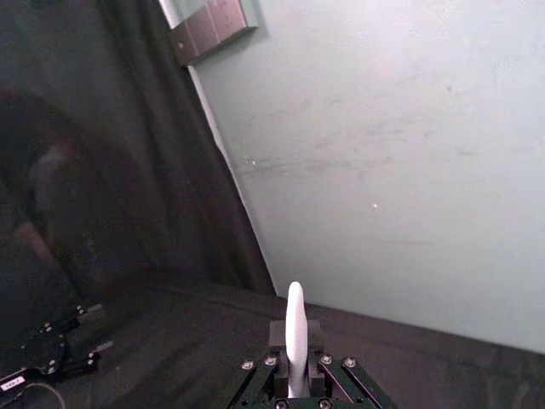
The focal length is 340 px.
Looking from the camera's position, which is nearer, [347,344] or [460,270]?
[347,344]

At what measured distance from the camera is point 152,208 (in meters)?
0.929

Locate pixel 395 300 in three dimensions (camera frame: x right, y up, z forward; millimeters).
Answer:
(303, -235, 820)

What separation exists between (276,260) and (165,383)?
600 mm

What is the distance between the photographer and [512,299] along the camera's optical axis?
25.54 inches

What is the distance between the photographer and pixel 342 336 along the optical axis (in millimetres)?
448

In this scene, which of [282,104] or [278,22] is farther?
[282,104]

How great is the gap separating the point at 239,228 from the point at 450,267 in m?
0.557

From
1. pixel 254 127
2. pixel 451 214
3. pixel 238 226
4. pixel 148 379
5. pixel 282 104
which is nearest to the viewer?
pixel 148 379

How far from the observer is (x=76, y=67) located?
79.1 cm

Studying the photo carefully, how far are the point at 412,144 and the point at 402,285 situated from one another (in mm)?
342

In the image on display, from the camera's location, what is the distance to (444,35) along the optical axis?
0.534 meters

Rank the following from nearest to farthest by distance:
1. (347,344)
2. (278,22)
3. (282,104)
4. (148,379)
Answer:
(347,344), (148,379), (278,22), (282,104)

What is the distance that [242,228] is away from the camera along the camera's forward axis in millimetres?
991

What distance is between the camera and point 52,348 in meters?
0.424

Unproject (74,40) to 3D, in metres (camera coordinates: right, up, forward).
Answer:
(-0.467, 0.388, 0.784)

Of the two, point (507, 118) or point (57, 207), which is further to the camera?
point (57, 207)

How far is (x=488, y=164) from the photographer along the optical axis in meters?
0.575

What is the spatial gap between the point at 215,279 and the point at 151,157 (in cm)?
40.8

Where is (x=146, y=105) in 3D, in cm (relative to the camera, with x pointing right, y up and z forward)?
(-33.1, 26.2, 87.7)

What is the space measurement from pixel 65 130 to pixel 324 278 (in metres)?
0.762

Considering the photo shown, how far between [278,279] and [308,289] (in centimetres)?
11.6

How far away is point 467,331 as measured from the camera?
733 mm
